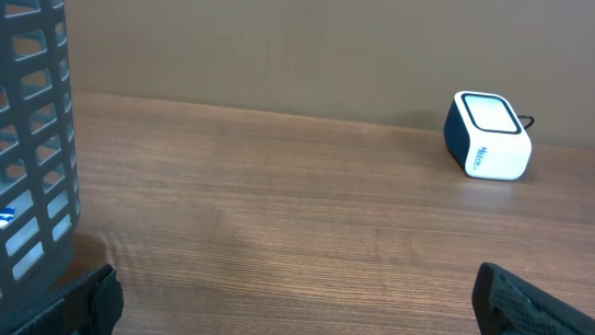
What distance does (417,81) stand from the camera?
0.59m

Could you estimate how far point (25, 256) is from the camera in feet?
0.80

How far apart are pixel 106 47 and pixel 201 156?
0.916 feet

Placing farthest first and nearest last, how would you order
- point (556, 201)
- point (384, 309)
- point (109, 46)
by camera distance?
point (109, 46) > point (556, 201) > point (384, 309)

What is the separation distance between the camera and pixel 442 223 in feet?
1.32

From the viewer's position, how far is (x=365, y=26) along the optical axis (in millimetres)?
549

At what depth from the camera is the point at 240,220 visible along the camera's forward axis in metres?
0.38

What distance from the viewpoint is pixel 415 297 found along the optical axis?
313 mm

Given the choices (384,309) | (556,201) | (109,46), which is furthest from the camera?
(109,46)

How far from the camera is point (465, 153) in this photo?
1.625 feet

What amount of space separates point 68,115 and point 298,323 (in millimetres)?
231

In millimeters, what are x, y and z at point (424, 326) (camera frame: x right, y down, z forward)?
(103, 129, 289)

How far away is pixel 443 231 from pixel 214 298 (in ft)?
0.83

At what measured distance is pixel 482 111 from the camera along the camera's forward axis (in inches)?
20.09

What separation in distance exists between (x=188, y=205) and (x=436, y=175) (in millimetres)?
331

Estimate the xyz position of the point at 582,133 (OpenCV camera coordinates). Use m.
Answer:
(0.511, -0.062, 0.627)

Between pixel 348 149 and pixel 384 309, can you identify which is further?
pixel 348 149

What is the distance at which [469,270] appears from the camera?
347mm

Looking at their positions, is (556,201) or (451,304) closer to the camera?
(451,304)

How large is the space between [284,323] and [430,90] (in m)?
0.47

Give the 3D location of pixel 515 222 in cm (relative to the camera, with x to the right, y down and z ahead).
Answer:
(25.9, 6.6, 42.0)

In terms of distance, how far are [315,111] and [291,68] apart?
0.09m

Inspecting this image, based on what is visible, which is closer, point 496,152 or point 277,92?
point 496,152
